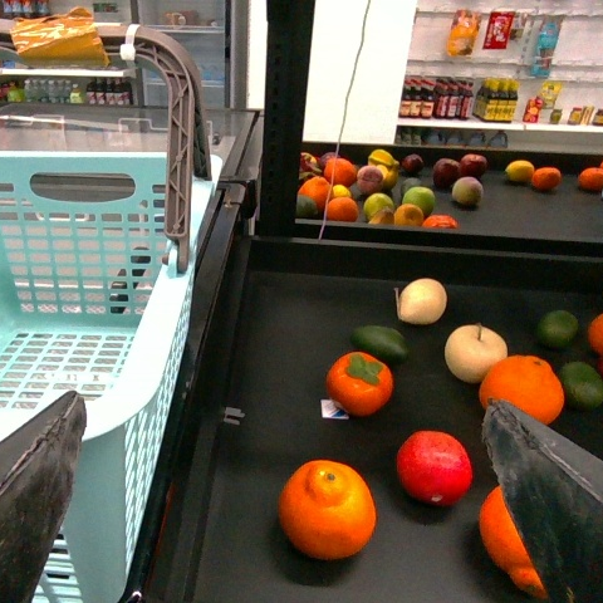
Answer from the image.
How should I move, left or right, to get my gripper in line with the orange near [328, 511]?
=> right
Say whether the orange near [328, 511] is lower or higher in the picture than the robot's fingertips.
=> lower
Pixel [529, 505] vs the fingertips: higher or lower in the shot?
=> lower
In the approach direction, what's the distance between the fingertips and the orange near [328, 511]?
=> 22.9 centimetres
